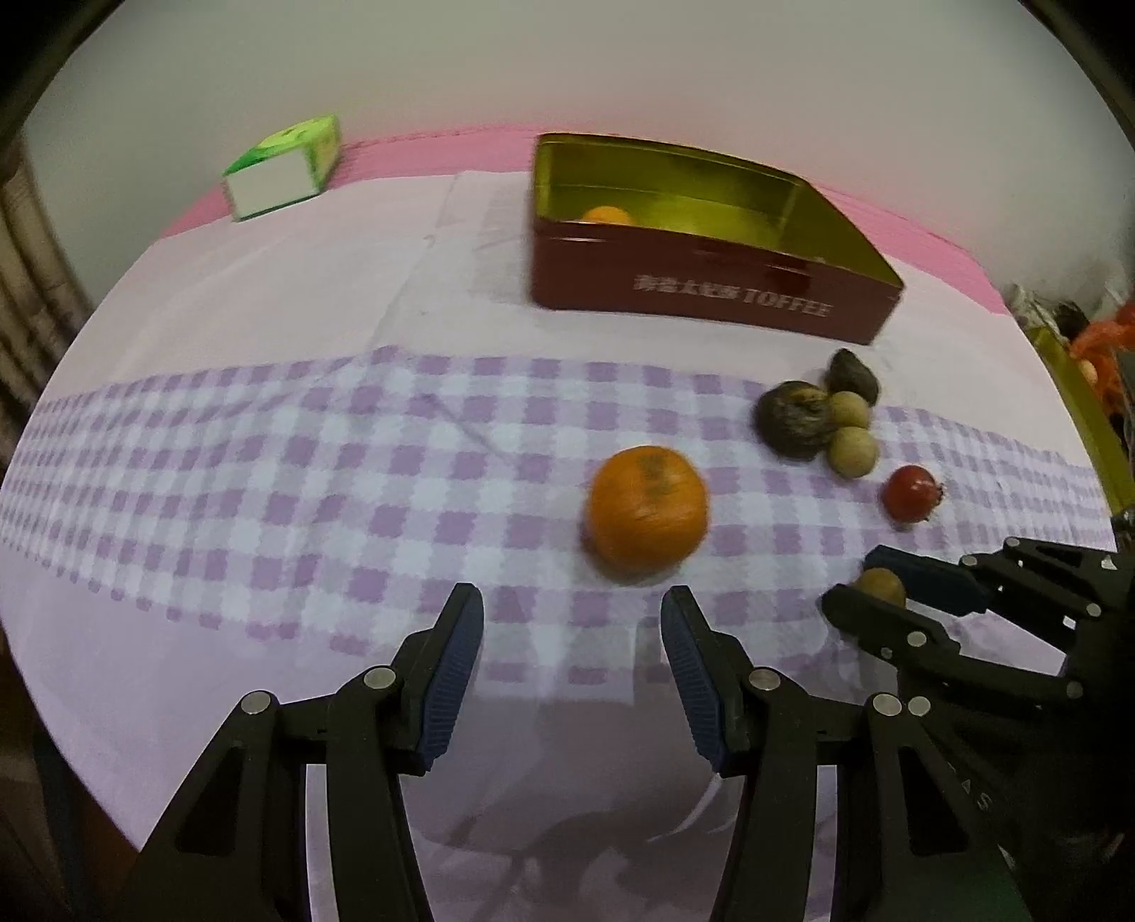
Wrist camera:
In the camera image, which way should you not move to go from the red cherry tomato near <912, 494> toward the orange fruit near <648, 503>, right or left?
Right.
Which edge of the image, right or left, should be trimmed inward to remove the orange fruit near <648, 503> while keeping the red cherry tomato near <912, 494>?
Left.
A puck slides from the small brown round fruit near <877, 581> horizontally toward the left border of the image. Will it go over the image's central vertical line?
Yes.
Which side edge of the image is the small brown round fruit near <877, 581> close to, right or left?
Right.
